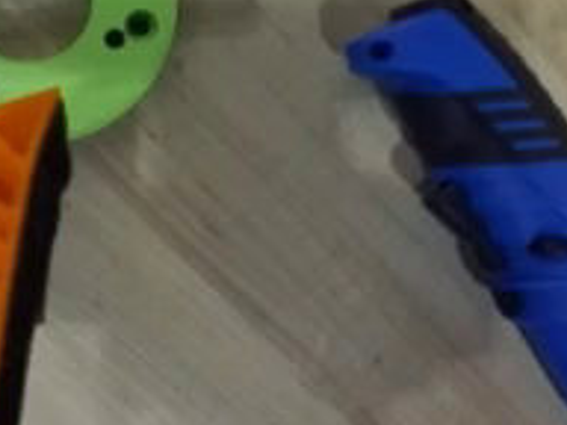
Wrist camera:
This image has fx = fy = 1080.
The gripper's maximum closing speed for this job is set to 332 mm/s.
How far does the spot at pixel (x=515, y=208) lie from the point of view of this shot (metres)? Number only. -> 0.330
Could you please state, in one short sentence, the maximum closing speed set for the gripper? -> The gripper's maximum closing speed is set to 332 mm/s.
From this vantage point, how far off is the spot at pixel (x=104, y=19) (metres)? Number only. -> 0.342
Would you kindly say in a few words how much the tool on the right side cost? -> The photo can't show that.
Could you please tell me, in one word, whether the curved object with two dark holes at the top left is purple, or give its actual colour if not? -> Green
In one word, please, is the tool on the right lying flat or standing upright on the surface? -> Flat
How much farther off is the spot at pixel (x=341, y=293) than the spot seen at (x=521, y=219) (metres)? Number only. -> 0.050
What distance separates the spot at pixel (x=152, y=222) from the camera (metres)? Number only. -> 0.365
